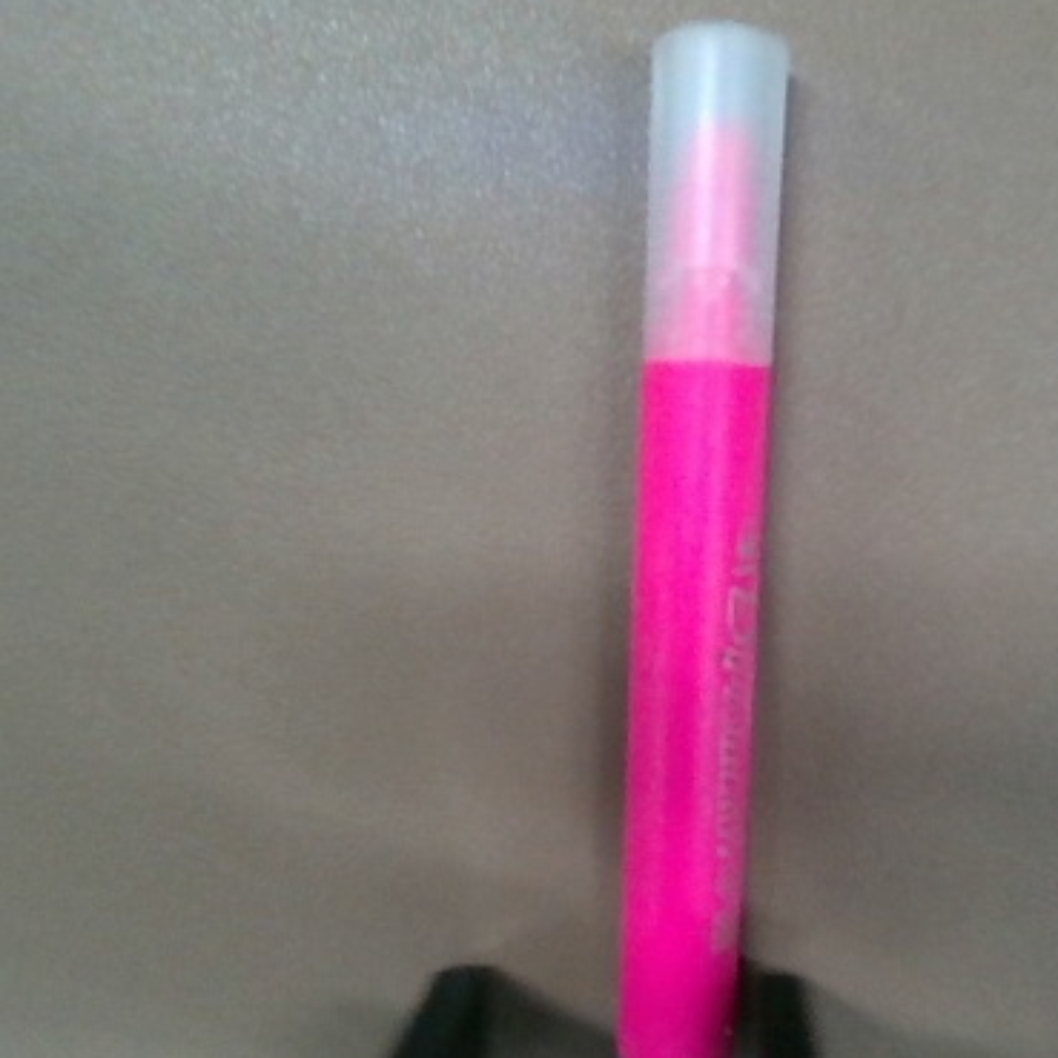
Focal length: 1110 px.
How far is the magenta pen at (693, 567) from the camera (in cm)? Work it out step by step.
Physical size ≈ 1.5 cm
Opposite edges: (636, 565), (762, 570)
Apparent size = √((762 - 636)² + (570 - 565)²) = 126 px
Distance from the camera = focal length × physical size / apparent size = 1110 × 1.5 / 126 = 13.2 cm
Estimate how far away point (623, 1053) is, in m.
0.146
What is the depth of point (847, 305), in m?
0.135
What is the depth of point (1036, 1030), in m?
0.155
